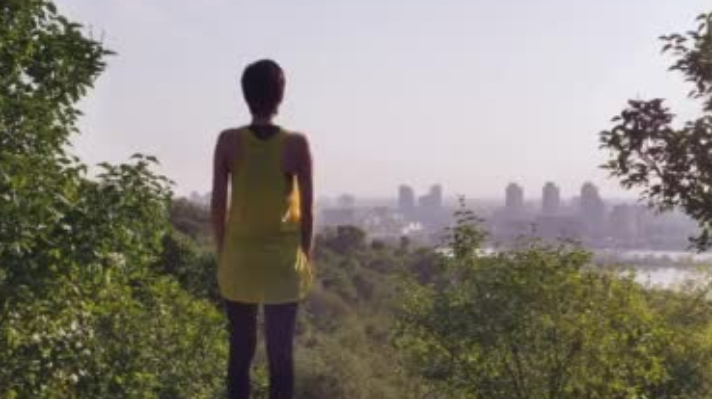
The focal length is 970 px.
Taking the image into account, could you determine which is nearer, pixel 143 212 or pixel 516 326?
pixel 143 212

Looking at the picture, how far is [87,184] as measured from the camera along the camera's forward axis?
9.50 m

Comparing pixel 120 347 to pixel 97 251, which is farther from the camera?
pixel 120 347

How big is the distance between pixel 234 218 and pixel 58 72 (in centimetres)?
380

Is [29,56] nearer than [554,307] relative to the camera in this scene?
Yes

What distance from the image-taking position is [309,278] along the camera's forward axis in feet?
20.4

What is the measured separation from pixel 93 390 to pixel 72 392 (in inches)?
23.9

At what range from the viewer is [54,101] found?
905 cm

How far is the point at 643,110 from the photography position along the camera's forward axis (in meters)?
7.97

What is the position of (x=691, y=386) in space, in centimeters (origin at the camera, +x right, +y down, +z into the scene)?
(1020, 568, 2885)

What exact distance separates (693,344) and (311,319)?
37347 millimetres

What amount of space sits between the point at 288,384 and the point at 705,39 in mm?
4641

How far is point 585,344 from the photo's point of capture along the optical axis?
19.3m

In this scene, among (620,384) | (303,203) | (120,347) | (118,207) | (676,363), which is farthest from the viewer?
(676,363)

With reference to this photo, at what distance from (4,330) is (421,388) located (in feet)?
59.3

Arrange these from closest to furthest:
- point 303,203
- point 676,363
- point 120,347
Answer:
1. point 303,203
2. point 120,347
3. point 676,363

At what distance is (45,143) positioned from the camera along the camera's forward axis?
898 cm

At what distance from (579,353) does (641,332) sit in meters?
2.18

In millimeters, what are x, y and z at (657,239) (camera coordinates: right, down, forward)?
(9457, 1267, 30083)

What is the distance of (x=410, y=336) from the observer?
2148cm

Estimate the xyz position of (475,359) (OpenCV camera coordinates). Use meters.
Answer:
(2.49, 3.34, 20.10)

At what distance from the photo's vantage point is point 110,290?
34.0ft

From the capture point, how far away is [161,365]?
2086cm
